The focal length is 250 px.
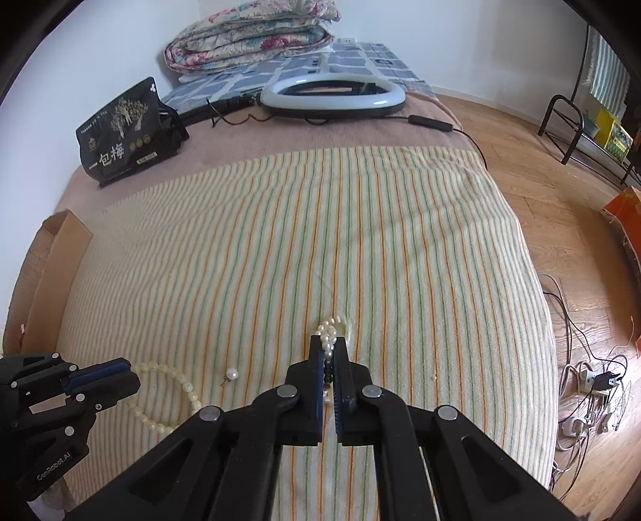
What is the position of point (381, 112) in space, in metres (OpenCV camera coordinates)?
(0.087, -0.240, 0.293)

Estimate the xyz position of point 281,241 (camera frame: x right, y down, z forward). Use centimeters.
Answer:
(-3.4, -3.1, 20.4)

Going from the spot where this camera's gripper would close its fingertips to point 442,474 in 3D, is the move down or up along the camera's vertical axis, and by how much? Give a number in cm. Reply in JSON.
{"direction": "down", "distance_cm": 1.7}

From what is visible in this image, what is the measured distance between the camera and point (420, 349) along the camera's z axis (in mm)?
154

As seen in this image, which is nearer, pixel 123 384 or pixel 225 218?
pixel 123 384

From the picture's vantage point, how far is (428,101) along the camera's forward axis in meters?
0.35

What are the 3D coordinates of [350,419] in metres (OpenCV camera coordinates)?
(0.009, 0.045, 0.069)

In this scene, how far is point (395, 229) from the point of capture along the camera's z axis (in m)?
0.20

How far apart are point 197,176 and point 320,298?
9.07 inches

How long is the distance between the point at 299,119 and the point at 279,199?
0.19 meters

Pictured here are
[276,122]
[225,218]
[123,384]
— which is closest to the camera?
[123,384]

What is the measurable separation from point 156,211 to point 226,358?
0.21 metres

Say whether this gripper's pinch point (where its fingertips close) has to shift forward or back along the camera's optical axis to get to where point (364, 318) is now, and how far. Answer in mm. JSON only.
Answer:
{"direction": "forward", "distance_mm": 38}

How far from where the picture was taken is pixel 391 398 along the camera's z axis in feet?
0.24

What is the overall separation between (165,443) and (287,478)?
0.11 m

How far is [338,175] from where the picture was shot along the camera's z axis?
23.7cm

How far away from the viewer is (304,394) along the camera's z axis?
80 mm

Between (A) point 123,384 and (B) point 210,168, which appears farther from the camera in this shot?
(B) point 210,168

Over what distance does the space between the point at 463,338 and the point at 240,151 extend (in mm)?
332

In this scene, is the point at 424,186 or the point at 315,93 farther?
the point at 315,93

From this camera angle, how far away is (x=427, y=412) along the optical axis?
0.07 metres

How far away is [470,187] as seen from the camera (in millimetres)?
220

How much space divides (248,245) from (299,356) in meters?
0.10

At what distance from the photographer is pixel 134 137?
27.2 centimetres

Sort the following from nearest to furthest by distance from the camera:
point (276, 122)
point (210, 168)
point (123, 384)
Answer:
1. point (123, 384)
2. point (210, 168)
3. point (276, 122)

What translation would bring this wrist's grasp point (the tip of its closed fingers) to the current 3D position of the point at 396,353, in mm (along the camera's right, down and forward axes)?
(48, 14, 25)

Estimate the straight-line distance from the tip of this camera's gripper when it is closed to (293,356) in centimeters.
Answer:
3.8
